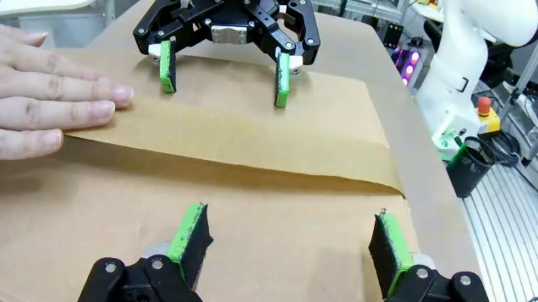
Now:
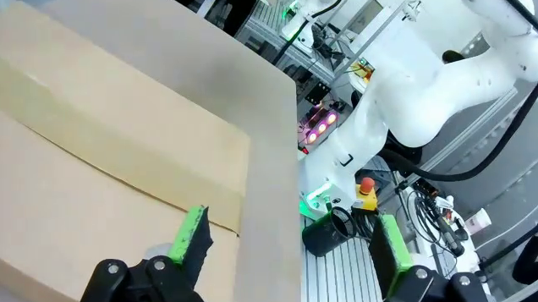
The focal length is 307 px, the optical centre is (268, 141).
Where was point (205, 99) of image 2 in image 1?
hidden
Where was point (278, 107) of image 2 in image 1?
[367, 52]
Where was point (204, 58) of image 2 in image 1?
hidden
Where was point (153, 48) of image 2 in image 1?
hidden
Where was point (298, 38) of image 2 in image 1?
out of view
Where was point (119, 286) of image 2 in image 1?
on the gripper
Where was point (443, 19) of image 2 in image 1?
out of view
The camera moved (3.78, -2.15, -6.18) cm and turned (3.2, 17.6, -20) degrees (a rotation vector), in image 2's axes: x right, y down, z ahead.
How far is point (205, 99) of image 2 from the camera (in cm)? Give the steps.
Match in image 1: hidden, so can't triangulate
Estimated depth ≈ 57.1 cm
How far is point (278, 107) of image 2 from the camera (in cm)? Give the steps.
Match in image 1: (367, 52)
Lens distortion: too large to triangulate
Estimated depth ≈ 70.5 cm
